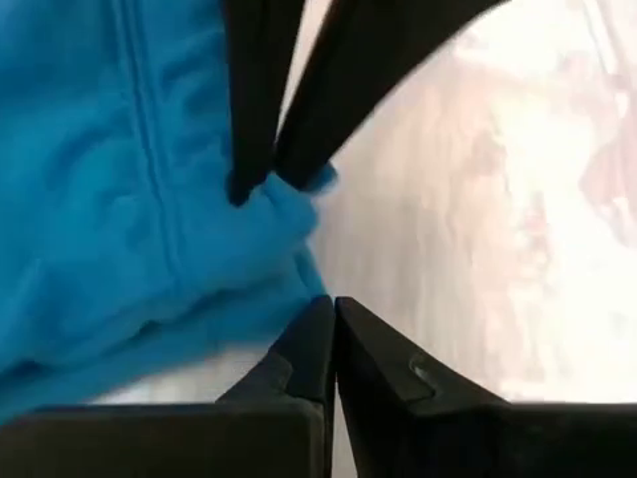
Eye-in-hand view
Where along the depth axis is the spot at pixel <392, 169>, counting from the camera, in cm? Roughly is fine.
Roughly 15 cm.
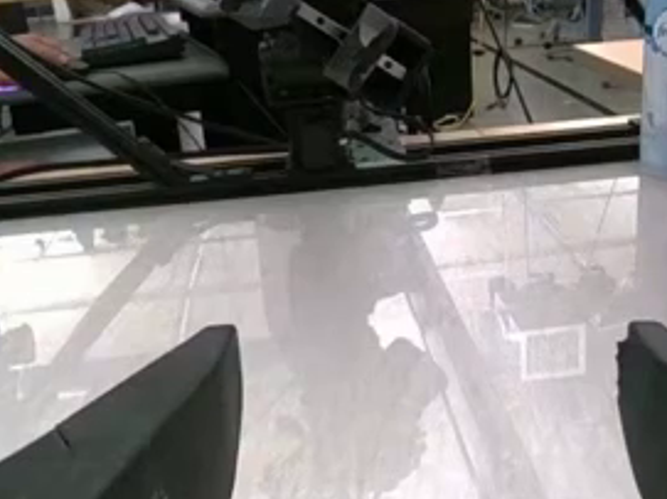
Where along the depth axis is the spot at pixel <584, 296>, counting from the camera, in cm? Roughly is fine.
Roughly 53 cm.
